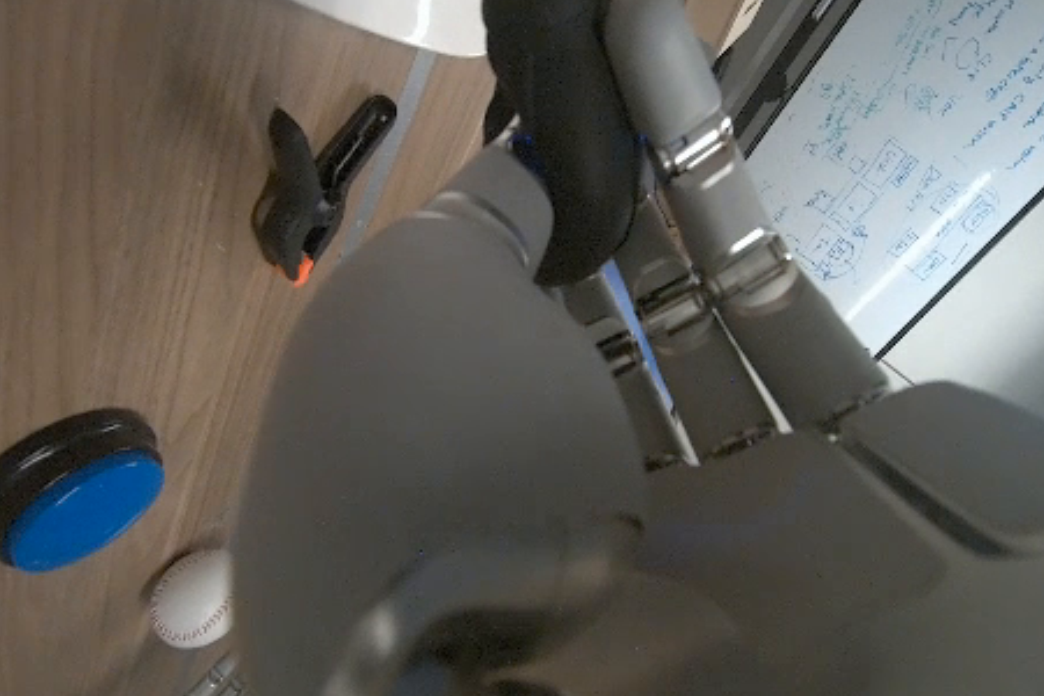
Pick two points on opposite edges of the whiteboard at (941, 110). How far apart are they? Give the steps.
Physical span ≈ 75.9 cm
Opposite edges: (849, 18), (1031, 200)
Span in the image = √((1031 - 849)² + (200 - 18)²) = 257 px
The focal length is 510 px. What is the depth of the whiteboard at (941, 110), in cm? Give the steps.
Depth = focal length · physical span / span in the image = 510 · 75.9 / 257 = 150.6 cm
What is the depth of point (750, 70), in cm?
179.2
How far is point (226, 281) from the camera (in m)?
0.299
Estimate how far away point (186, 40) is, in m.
0.203
